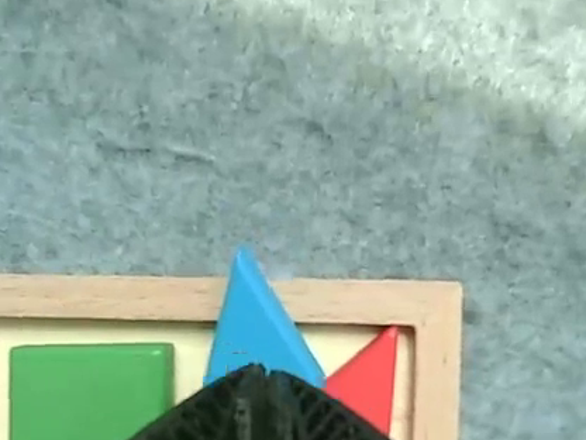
So how far away from us is the surface at 558,341 in this picture? about 13.5 centimeters
At what distance from the camera does the surface at 202,224 appear? about 14.7 centimeters
Checking: how far is the surface at 419,76 from my camera right now? about 14.5 centimeters
Roughly how far is the surface at 558,341 from the surface at 69,371 in the actual scene? about 10.7 centimeters
Can you tell how far the surface at 448,429 is from the camera? about 12.8 centimeters
How far is the surface at 448,429 located from the surface at 566,113? about 7.3 centimeters
Please tell me the depth of the surface at 352,265 as seen from the camera. about 14.2 centimeters
